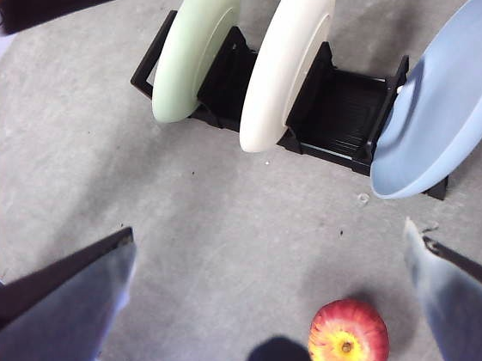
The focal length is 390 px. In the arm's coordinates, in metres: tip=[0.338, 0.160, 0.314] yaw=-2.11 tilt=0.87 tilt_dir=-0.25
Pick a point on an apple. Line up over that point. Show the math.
Apple: at (348, 337)
Spot straight below the gripper: (358, 308)
Gap right in the picture ≈ -0.011 m
Gap up in the picture ≈ -0.023 m
Picture right, in the arm's axes = (cos(yaw), sin(yaw)) = (cos(-2.11), sin(-2.11)) = (-0.513, -0.858)
Picture up, in the arm's axes = (-sin(yaw), cos(yaw)) = (0.858, -0.513)
Move = gap right × picture right + gap up × picture up = -0.011 × (-0.513, -0.858) + (-0.023) × (0.858, -0.513) = (-0.014, 0.021) m
Target = tip + move = (0.338, 0.160) + (-0.014, 0.021) = (0.324, 0.181) m
Distance to move = √((-0.014)² + 0.021²) = 0.025 m
Lined up before the move (within 0.02 m)? 0.025 ≥ 0.02, so no
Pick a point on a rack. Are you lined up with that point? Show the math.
Rack: at (341, 113)
Spot straight below the gripper: (358, 308)
Gap right in the picture ≈ -0.006 m
Gap up in the picture ≈ 0.222 m
Picture right, in the arm's axes = (cos(yaw), sin(yaw)) = (cos(-2.11), sin(-2.11)) = (-0.513, -0.858)
Picture up, in the arm's axes = (-sin(yaw), cos(yaw)) = (0.858, -0.513)
Move = gap right × picture right + gap up × picture up = -0.006 × (-0.513, -0.858) + 0.222 × (0.858, -0.513) = (0.194, -0.109) m
Target = tip + move = (0.338, 0.160) + (0.194, -0.109) = (0.532, 0.051) m
Distance to move = √(0.194² + (-0.109)²) = 0.223 m
Lined up (within 0.02 m)? 0.223 ≥ 0.02, so no
